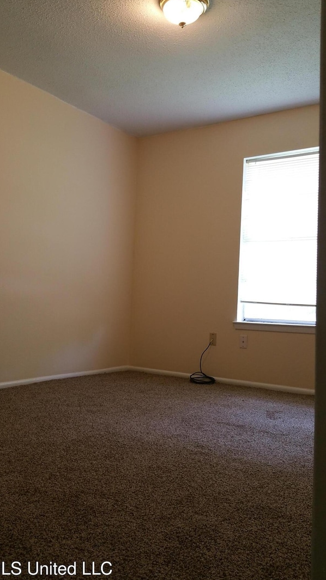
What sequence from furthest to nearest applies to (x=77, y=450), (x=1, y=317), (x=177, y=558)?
1. (x=1, y=317)
2. (x=77, y=450)
3. (x=177, y=558)

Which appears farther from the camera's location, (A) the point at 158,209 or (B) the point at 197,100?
(A) the point at 158,209

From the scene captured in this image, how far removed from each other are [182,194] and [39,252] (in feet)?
5.15

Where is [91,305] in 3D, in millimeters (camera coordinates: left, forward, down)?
(684, 4296, 145)

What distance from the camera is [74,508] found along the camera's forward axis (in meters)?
1.44

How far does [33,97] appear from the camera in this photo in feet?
12.1

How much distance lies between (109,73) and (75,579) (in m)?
3.33

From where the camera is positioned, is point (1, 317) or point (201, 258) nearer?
point (1, 317)

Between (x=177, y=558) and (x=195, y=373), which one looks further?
(x=195, y=373)

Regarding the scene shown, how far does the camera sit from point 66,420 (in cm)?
254

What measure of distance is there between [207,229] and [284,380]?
156 cm

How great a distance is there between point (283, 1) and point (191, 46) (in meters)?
0.68

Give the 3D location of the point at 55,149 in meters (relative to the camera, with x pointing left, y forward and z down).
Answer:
(0.93, 3.91, -1.23)

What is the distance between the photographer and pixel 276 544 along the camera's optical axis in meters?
1.28

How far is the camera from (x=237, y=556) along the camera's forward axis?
1202 mm

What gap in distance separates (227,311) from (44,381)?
173 centimetres

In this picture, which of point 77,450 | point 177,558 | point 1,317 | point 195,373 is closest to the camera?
point 177,558

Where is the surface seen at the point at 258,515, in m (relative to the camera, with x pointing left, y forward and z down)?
(-0.31, 1.46, 0.73)

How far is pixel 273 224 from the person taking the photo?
404cm

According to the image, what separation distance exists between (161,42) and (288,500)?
281cm

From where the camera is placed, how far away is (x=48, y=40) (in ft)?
9.90

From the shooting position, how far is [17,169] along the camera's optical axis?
11.7 ft

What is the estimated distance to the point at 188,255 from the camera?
4.43m
